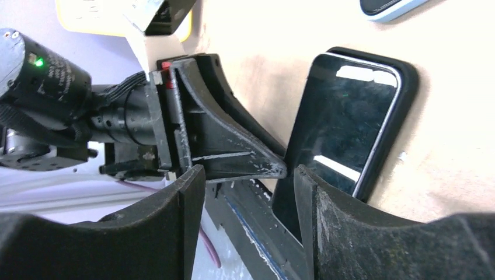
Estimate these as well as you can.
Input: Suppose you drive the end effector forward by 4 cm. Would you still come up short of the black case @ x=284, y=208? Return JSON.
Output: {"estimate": false}
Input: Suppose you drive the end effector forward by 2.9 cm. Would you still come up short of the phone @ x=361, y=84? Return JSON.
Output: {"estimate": true}
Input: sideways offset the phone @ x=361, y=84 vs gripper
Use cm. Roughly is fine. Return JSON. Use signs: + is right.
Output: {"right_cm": 7}
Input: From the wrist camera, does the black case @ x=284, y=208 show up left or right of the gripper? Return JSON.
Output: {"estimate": "right"}
